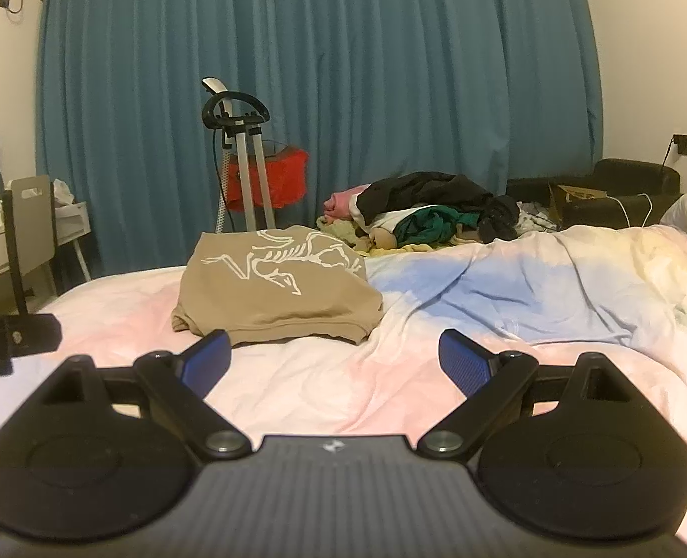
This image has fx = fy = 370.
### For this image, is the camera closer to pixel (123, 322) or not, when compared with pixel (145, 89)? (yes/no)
Yes.

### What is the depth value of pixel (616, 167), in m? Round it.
1.4

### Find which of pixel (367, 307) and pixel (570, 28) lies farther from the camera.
pixel (570, 28)

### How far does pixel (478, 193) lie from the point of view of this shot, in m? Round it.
1.2

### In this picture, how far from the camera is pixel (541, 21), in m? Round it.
1.4

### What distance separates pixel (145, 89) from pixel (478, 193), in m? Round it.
1.6

